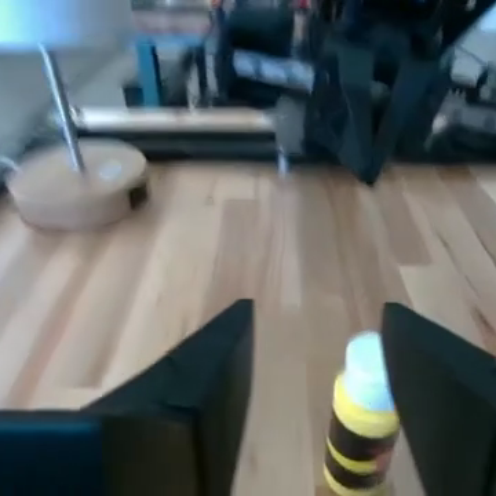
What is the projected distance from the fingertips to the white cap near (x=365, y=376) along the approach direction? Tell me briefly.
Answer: I'd say 0.06 meters.
